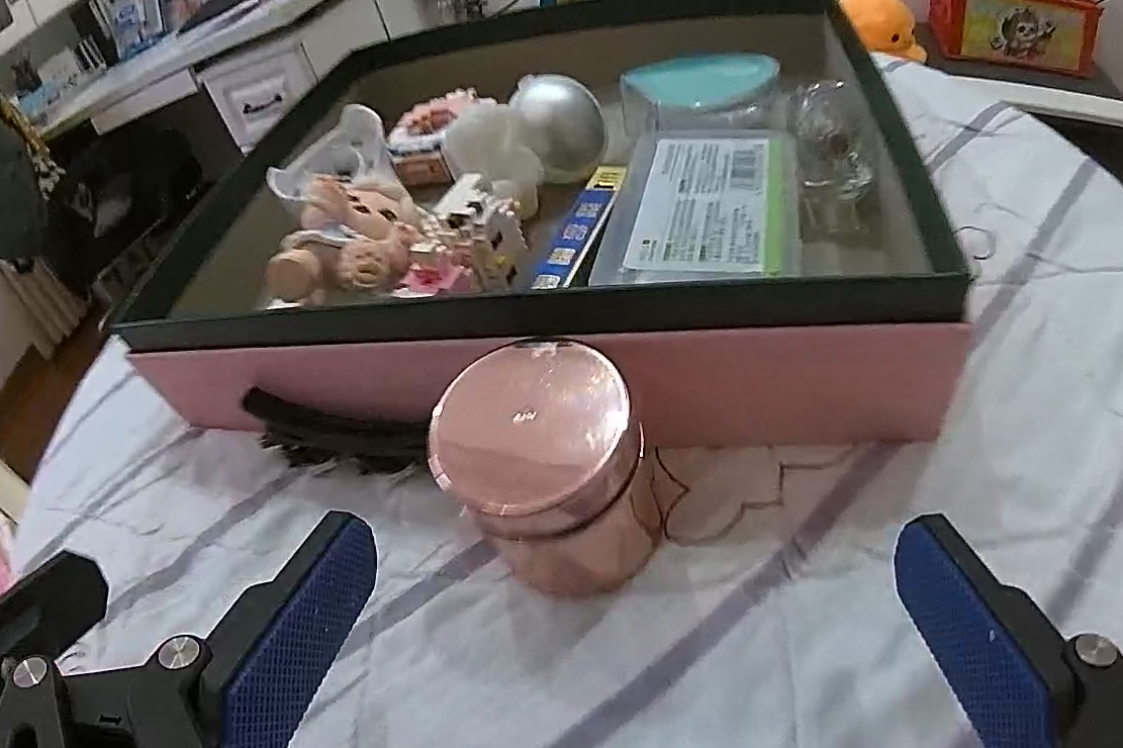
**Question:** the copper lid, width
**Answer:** 0.043 m.

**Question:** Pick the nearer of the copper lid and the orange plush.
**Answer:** The copper lid.

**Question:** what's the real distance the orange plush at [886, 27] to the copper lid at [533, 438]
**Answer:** 1.054 m.

